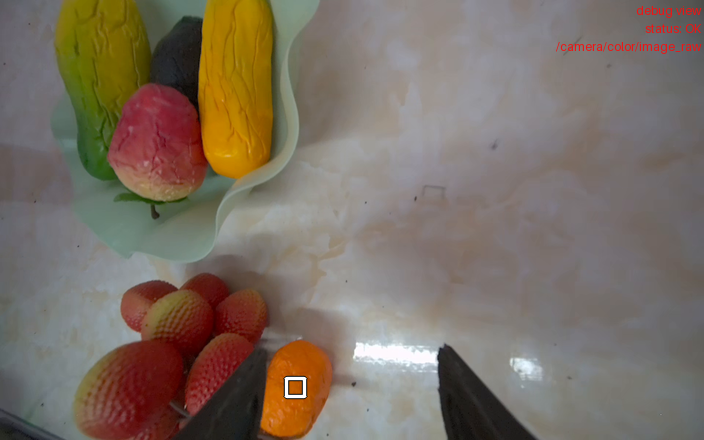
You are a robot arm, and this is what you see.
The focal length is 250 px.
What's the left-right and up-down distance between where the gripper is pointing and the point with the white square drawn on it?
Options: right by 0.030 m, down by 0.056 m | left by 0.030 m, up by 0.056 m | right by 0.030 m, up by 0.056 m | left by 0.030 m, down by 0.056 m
left by 0.030 m, down by 0.056 m

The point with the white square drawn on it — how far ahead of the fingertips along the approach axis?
0.024 m

